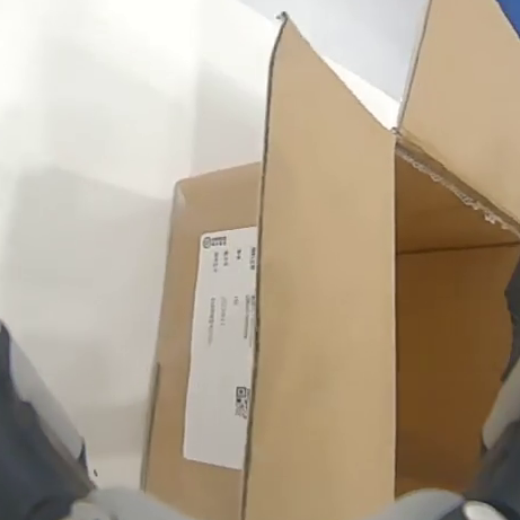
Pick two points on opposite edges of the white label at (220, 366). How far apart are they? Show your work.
Actual size ≈ 12.7 cm
Endpoints: (213, 464), (231, 230)
Size in pixels = √((231 - 213)² + (464 - 230)²) = 235 px
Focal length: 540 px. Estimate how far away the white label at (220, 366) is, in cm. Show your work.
Distance from the camera = focal length × actual size / size in pixels = 540 × 12.7 / 235 = 29.2 cm
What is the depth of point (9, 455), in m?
0.067
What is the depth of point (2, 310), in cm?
25.5
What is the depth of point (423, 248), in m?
0.545
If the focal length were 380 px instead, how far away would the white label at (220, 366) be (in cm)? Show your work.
Distance from the camera = focal length × actual size / size in pixels = 380 × 12.7 / 235 = 20.5 cm
